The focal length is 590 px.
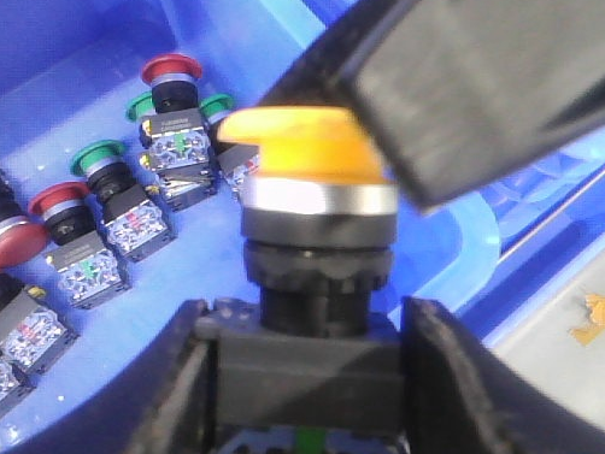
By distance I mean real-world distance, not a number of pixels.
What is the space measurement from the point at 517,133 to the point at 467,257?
0.171 m

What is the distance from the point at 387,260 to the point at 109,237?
304 millimetres

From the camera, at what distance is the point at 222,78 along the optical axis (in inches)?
15.80

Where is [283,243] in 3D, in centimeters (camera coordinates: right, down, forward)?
(-0.3, 0.3, 10.3)

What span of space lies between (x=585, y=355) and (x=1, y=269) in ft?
3.503

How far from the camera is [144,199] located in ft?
1.258

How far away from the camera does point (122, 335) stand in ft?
1.270

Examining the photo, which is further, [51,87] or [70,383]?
[51,87]

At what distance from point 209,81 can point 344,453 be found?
0.350 metres

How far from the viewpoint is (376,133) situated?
8.5 cm

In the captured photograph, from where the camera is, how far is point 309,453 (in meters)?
0.102

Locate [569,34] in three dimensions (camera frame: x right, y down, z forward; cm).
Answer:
(3.5, -2.5, 7.7)

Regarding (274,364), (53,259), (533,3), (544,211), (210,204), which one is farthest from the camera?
(210,204)

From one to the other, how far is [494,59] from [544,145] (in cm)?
1.4

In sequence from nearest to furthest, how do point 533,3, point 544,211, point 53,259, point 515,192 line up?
point 533,3 < point 515,192 < point 544,211 < point 53,259

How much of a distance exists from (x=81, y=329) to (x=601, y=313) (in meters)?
1.062

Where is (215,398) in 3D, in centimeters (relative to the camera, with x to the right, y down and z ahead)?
(-1.5, 2.9, 10.2)

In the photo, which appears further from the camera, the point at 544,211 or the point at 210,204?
the point at 210,204

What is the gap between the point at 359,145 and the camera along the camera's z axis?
0.104 meters

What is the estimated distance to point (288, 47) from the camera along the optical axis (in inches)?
11.21

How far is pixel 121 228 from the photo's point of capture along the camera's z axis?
38.0 cm

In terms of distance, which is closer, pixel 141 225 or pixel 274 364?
pixel 274 364

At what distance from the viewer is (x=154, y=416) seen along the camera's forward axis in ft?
0.244
